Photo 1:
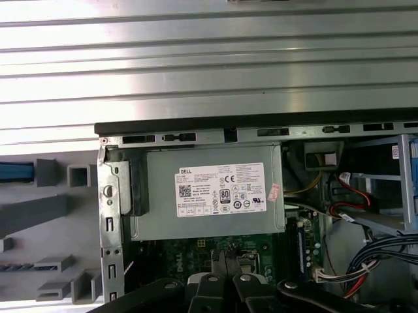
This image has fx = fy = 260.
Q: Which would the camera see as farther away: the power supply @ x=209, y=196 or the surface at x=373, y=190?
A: the surface at x=373, y=190
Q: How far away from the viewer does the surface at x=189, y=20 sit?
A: 38.6 cm
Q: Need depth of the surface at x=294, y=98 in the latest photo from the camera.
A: 38.6 cm
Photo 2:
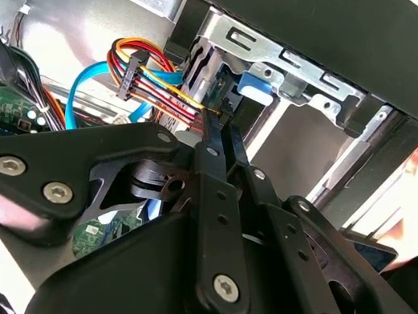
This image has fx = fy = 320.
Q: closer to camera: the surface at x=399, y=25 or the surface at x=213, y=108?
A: the surface at x=399, y=25
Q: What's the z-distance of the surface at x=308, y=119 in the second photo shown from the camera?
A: 23.8 cm
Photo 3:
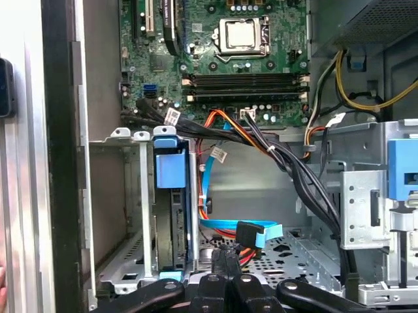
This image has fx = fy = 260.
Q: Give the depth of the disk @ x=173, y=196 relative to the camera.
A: 20.7 cm
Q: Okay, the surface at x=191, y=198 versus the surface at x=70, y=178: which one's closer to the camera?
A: the surface at x=70, y=178
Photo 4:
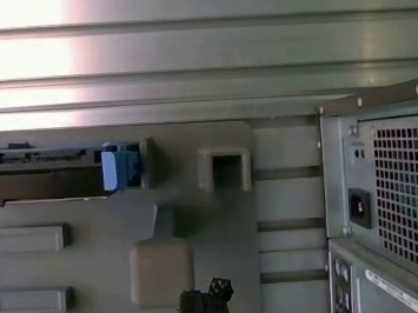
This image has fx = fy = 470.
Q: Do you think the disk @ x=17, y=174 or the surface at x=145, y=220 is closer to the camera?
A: the disk @ x=17, y=174
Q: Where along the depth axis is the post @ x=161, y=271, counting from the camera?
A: 21.4 cm
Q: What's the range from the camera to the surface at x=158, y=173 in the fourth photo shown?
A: 35.1 cm
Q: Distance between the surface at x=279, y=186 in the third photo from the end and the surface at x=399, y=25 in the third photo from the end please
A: 14.3 cm
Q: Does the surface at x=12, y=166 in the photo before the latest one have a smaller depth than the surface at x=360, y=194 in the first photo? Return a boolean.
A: false
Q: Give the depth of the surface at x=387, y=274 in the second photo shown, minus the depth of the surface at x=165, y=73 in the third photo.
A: 16.9 cm
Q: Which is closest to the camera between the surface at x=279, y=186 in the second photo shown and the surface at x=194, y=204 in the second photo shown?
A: the surface at x=194, y=204 in the second photo shown
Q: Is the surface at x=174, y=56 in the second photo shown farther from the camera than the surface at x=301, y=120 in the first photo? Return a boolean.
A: false
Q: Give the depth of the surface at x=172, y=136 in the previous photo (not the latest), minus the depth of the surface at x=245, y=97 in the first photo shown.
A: -18.4 cm
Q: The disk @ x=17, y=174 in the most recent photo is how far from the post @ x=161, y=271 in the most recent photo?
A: 7.8 cm
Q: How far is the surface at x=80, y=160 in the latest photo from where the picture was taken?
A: 20.2 cm
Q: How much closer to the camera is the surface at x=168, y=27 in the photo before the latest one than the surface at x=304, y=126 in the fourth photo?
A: 9.7 cm
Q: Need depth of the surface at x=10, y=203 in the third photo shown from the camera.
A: 35.9 cm
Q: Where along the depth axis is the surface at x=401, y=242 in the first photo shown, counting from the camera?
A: 28.9 cm
